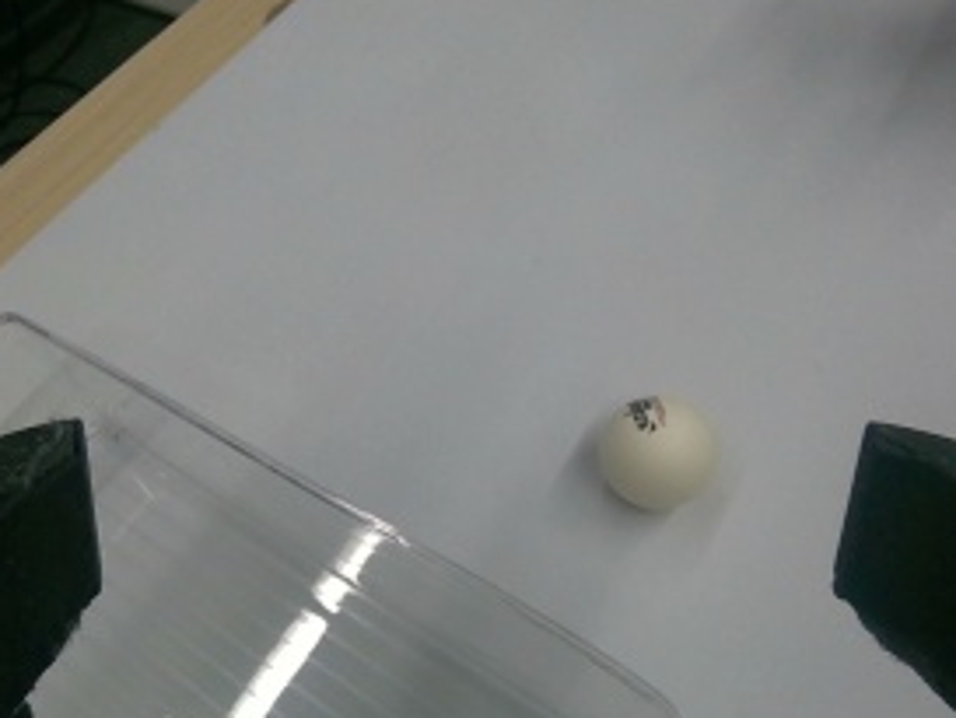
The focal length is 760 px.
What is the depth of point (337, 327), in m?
0.35
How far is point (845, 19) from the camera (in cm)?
41.7
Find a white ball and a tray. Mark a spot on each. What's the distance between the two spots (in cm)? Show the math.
White ball: at (660, 450), depth ≈ 25.8 cm
Tray: at (299, 670), depth ≈ 27.3 cm
Gap in the image plane ≈ 14.8 cm
Depth gap = 27.3 - 25.8 = 1.5 cm
Distance = √(gap in the image plane² + depth gap²) = √(14.8² + 1.5²) = 14.9 cm
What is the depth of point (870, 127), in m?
0.37
